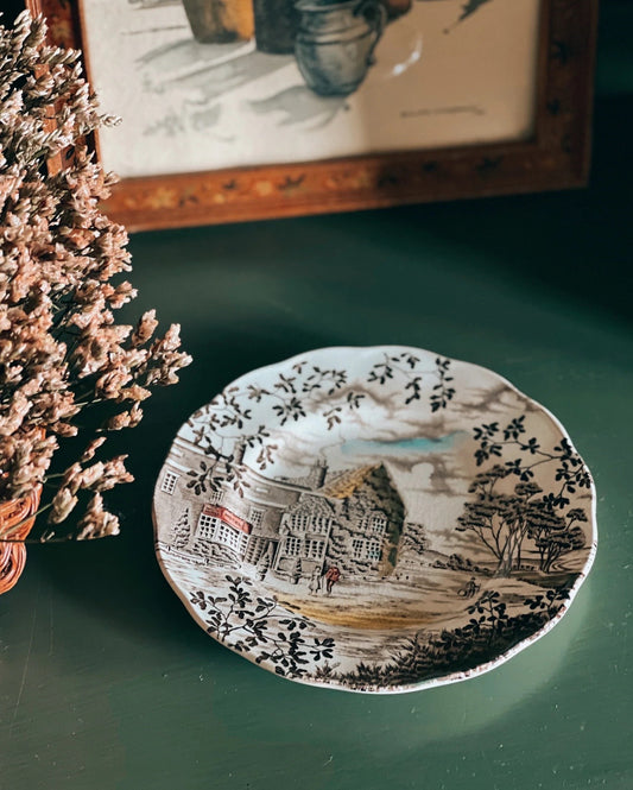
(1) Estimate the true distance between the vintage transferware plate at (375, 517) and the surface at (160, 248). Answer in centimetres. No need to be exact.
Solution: approx. 27 centimetres
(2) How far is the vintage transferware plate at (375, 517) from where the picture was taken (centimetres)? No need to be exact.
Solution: approx. 72 centimetres
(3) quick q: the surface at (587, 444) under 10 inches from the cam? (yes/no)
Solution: no
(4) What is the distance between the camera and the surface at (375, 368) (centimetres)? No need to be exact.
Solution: approx. 78 centimetres
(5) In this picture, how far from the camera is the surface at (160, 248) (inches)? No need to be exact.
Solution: approx. 36 inches
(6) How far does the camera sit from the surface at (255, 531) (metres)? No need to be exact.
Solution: approx. 0.71 metres
